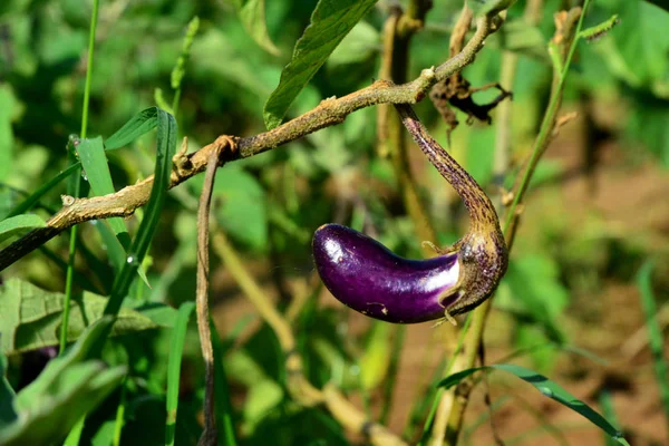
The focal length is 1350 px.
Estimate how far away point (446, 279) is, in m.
0.632
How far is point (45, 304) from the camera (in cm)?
75.9
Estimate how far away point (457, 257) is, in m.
0.633
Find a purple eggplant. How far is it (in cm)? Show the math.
Position in the image: (408, 277)
Edges: (335, 297), (495, 214)
Size in the image = sqrt((495 - 335)^2 + (297 - 214)^2) = 180 px
True size: about 8.5 cm
Distance from the camera = focal length * true size / size in the image = 1350 * 8.5 / 180 = 63.8 cm
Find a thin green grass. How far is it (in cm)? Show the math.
Position in the image: (149, 211)
Edges: (116, 313), (174, 119)
Size in the image = sqrt((174 - 116)^2 + (313 - 119)^2) = 202 px
True size: about 9.5 cm
Distance from the camera = focal length * true size / size in the image = 1350 * 9.5 / 202 = 63.5 cm
